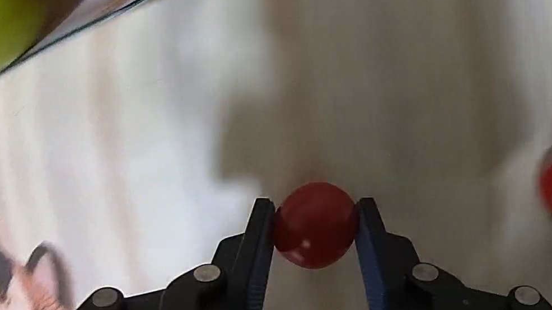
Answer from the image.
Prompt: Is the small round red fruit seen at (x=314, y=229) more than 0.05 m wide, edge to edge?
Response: no

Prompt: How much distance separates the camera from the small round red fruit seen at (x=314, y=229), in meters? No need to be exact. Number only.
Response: 0.11

